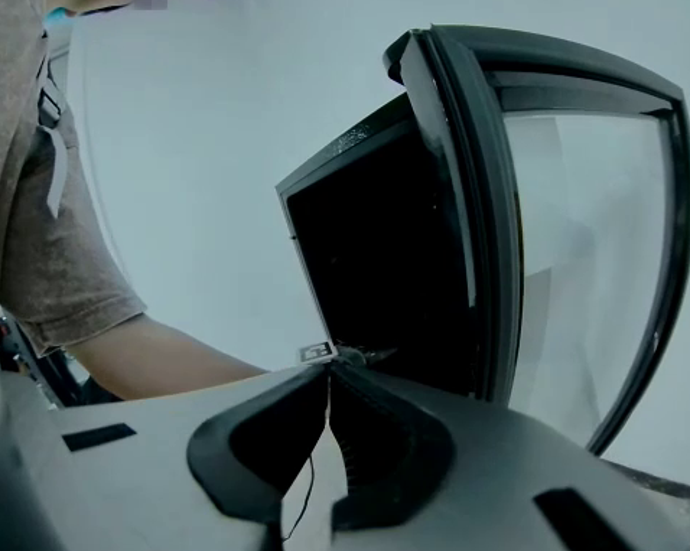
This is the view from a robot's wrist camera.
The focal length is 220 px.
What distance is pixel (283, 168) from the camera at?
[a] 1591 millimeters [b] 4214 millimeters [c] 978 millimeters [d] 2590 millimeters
[c]
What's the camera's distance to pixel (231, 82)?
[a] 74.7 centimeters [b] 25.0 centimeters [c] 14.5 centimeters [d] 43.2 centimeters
[a]
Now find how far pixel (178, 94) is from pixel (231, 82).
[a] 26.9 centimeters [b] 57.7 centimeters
[a]
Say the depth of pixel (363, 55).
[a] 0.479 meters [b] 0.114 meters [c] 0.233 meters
[a]
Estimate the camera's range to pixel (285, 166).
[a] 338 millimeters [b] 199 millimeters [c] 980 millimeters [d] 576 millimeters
[c]
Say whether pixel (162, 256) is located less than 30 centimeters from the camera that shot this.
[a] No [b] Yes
[a]
